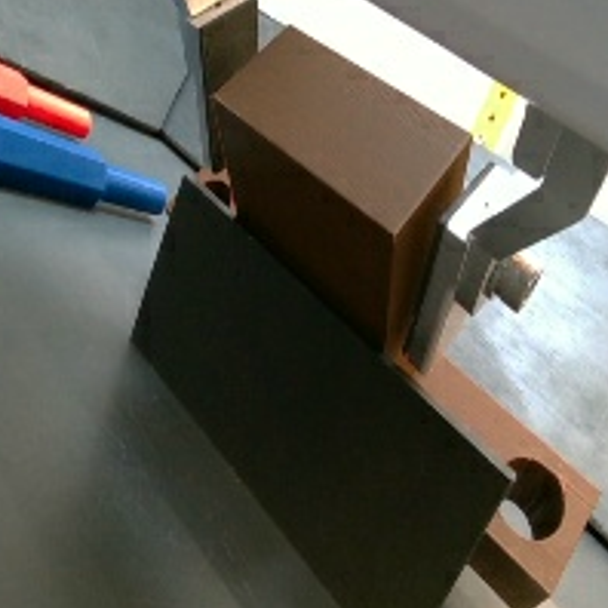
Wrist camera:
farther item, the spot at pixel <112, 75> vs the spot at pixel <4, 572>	the spot at pixel <112, 75>
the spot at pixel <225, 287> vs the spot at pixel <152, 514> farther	the spot at pixel <225, 287>
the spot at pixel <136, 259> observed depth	22.9 cm
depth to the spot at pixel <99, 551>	9.9 cm
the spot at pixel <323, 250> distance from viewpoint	12.5 cm
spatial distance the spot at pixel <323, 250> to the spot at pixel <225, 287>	3.9 cm
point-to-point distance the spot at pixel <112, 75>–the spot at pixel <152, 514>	40.4 cm
